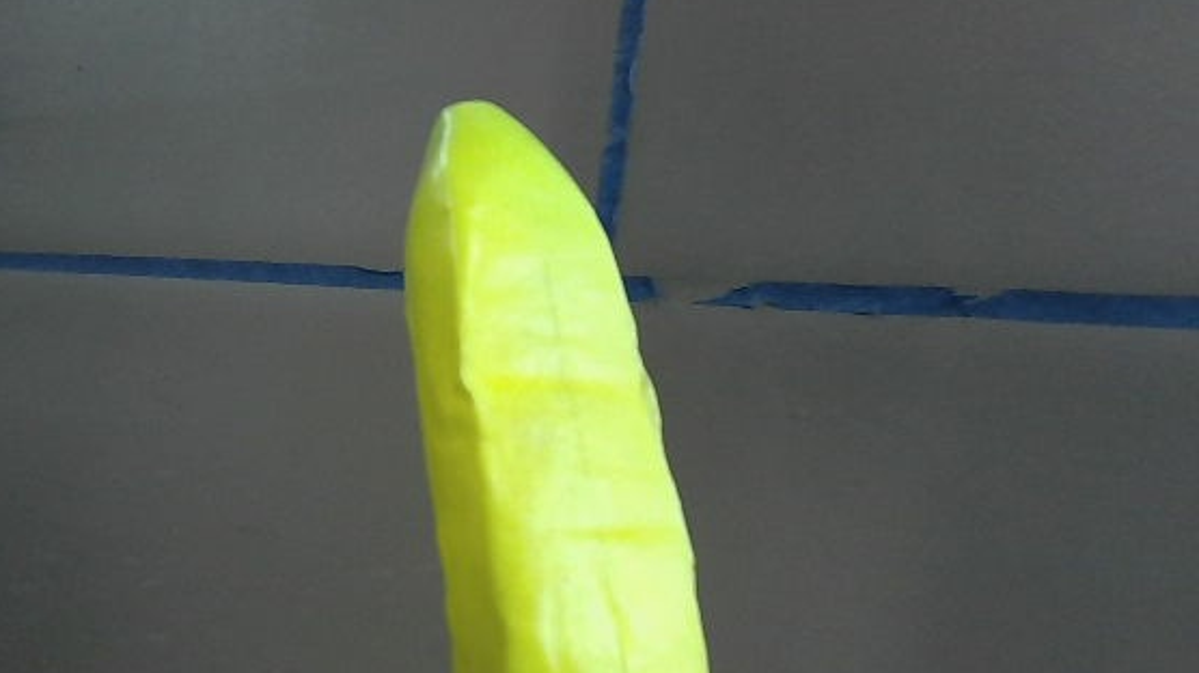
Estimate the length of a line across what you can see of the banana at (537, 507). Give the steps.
Real span ≈ 3.4 cm
Opposite edges: (437, 520), (674, 490)
Span in the image = √((674 − 437)² + (520 − 490)²) = 239 px
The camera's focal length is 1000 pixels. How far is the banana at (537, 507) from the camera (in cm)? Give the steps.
Depth = focal length × real span ÷ span in the image = 1000 × 3.4 ÷ 239 = 14.2 cm
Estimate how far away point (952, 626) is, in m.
0.30
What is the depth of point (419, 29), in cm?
44.4
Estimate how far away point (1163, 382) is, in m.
0.29
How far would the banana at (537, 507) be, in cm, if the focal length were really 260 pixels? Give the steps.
Depth = focal length × real span ÷ span in the image = 260 × 3.4 ÷ 239 = 3.7 cm
